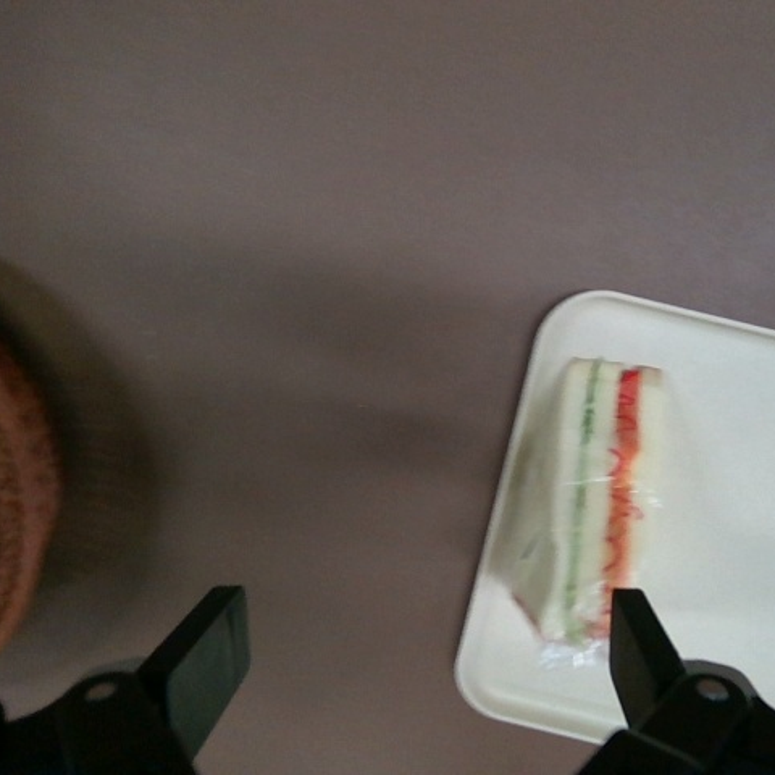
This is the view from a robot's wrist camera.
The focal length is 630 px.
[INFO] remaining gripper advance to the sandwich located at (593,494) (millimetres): 108
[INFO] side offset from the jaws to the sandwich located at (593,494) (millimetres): 62 right
